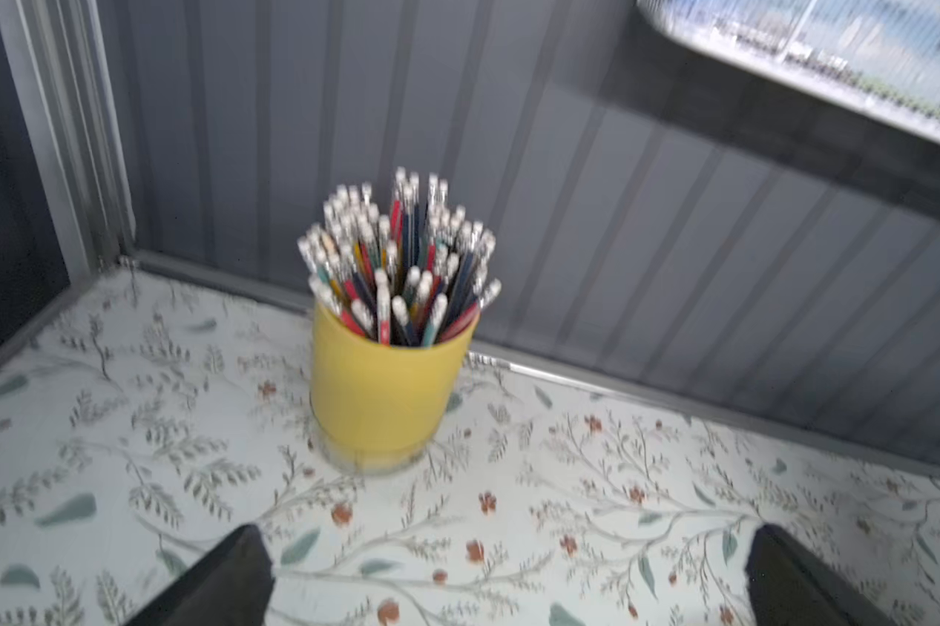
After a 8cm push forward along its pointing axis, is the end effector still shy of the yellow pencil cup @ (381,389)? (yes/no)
Yes
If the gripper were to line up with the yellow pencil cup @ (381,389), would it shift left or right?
Left
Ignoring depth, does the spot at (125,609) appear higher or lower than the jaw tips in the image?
Lower
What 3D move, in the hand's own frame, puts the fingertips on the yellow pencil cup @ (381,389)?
8.2cm to the left; 12.7cm down; 19.5cm forward
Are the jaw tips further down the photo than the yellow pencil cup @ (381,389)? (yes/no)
Yes
